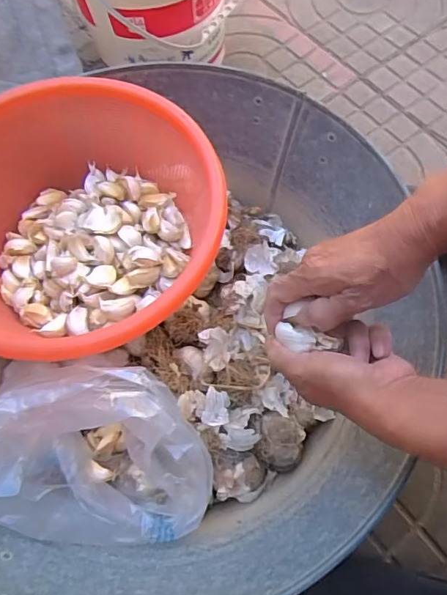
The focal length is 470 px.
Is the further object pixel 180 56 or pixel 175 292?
pixel 180 56

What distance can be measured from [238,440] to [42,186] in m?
0.422

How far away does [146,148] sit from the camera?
65.2 centimetres

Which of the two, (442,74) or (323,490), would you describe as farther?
(442,74)

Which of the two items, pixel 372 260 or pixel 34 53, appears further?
pixel 34 53

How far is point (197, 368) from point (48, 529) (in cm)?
23.1

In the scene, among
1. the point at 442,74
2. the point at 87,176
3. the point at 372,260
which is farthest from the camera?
the point at 442,74

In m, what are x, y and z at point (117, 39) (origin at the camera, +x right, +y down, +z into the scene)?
(-0.165, -0.402, 0.735)

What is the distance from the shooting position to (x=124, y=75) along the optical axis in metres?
0.604

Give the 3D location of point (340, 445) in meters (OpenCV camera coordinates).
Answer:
(0.128, 0.163, 0.522)

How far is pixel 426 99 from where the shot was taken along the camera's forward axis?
0.802 metres

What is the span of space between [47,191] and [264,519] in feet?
1.631

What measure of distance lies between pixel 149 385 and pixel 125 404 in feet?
0.097

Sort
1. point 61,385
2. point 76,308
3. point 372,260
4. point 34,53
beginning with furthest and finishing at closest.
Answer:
point 34,53
point 76,308
point 61,385
point 372,260

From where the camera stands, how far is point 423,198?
35.4cm

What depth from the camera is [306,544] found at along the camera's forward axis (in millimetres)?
424

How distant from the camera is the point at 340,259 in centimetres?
36.6

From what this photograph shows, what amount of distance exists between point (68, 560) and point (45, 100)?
502mm

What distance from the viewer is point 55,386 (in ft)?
1.487

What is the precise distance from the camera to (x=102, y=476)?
531 millimetres

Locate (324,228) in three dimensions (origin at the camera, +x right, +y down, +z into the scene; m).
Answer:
(0.136, -0.093, 0.636)

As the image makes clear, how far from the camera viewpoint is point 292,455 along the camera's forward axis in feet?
1.760

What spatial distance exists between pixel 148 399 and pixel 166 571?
0.555 feet
